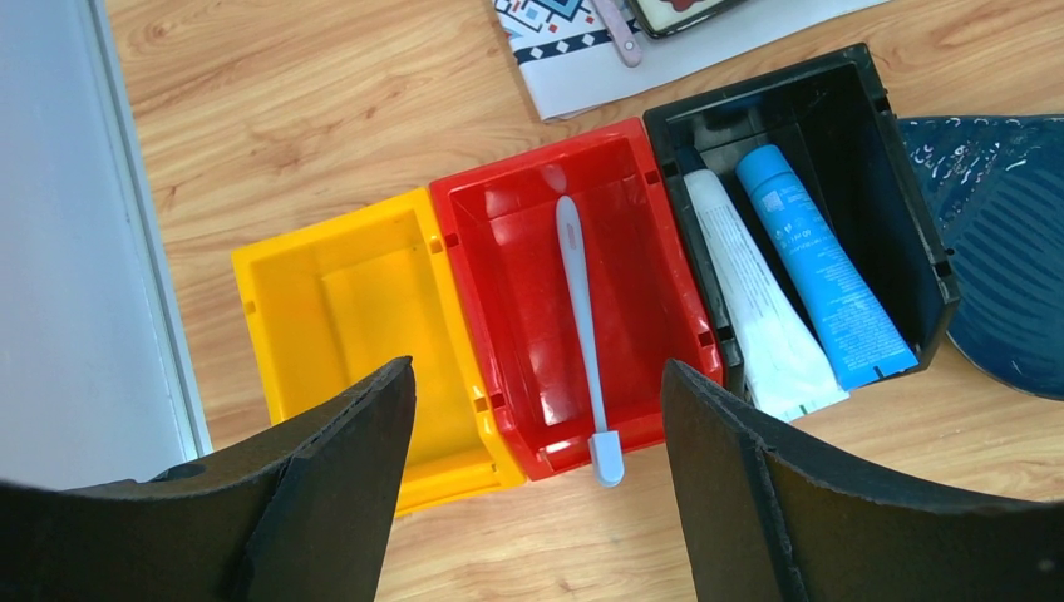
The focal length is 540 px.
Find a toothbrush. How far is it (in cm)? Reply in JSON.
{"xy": [607, 458], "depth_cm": 28.8}
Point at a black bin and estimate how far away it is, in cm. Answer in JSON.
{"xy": [811, 109], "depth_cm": 32.5}
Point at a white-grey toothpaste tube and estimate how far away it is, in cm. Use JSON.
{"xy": [792, 383], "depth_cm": 29.5}
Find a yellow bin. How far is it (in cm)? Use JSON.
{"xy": [345, 282], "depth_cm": 37.6}
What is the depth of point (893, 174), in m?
0.27
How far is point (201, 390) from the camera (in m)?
0.38
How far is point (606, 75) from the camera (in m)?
0.36
